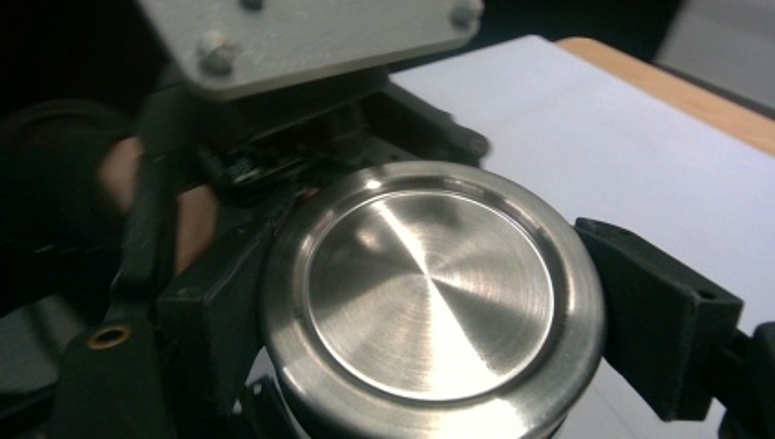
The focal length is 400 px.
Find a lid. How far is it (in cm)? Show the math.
Pixel: (432, 304)
Endpoints: (264, 299), (600, 299)
Size in the image = 600 - 264 = 336 px
Actual size ≈ 6.5 cm
Distance = focal length · actual size / size in the image = 400 · 6.5 / 336 = 7.7 cm
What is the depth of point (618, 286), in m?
0.08
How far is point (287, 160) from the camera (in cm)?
11.2
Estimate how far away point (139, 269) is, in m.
0.09
